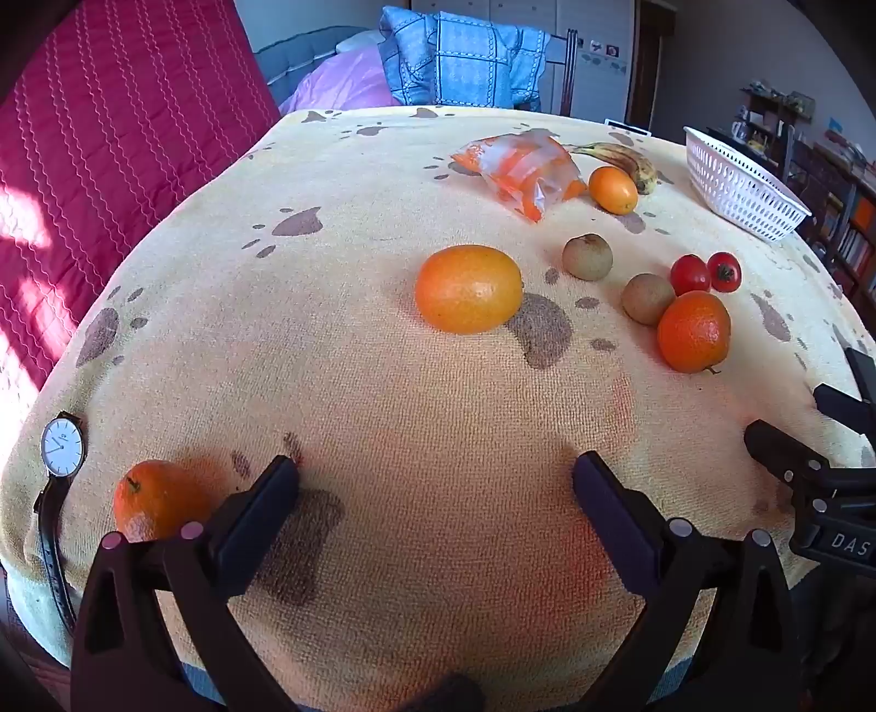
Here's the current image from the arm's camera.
To crop the banana out of this picture while leaving the large orange at (468, 288) in, which edge, right or left, should the crop come from?
right

If the robot turns its camera a little to the right, does the banana move toward the middle of the view?
yes

If y grows downward from the top of the photo, does the large orange at (468, 288) have a bigger y than the banana?
yes

If a grayscale depth render shows close things white and distant things black, which would be whiter, the banana or the large orange at (468, 288)?
the large orange

